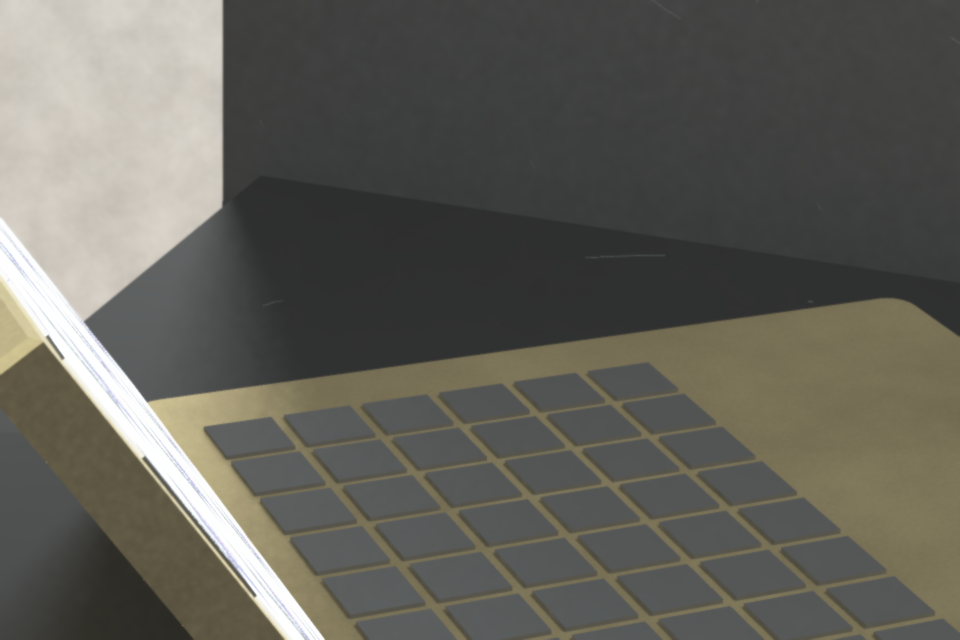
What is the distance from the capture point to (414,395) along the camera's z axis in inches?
26.44

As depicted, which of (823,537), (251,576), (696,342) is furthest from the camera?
(696,342)

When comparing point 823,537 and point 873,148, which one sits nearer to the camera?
point 823,537

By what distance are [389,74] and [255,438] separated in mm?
194

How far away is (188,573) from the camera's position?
0.327 metres

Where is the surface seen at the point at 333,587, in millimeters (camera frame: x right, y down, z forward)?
(-29, 54, 583)

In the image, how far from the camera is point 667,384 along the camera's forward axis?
680 mm

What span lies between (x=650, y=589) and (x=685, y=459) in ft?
0.204

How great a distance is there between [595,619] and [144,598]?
0.317 feet

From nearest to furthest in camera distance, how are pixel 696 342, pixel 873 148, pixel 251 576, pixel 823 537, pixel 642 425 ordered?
1. pixel 251 576
2. pixel 823 537
3. pixel 642 425
4. pixel 696 342
5. pixel 873 148

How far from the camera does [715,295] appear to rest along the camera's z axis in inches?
30.14

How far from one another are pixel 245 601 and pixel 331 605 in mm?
247

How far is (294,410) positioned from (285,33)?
0.186 m

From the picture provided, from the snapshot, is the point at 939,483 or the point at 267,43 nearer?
the point at 939,483

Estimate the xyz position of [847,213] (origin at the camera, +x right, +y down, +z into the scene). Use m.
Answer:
(0.099, -0.029, 0.783)

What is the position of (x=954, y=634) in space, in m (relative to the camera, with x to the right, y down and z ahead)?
(0.094, 0.062, 0.574)

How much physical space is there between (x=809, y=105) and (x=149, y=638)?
0.894 feet

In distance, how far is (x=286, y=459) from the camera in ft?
2.086

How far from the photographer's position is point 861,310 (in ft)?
2.390

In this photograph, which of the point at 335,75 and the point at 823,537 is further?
the point at 335,75

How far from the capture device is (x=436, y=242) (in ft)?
2.603

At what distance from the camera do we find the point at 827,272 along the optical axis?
78.3 cm

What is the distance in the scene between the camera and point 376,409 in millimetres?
661
